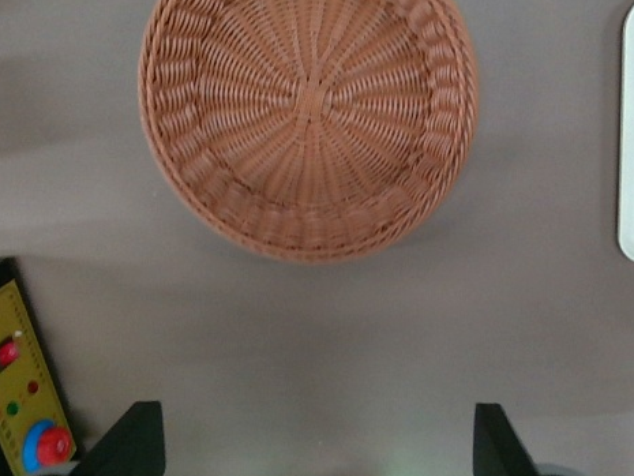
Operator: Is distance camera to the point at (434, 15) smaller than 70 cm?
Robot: Yes.
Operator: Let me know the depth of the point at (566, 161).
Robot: Looks like 50.3 cm.
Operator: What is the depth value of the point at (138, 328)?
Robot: It's 61.5 cm away.
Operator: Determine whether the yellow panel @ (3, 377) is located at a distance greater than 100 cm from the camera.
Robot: No.
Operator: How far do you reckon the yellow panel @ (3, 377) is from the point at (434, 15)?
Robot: They're about 53.7 cm apart.
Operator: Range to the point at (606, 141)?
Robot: Estimated at 49.3 cm.
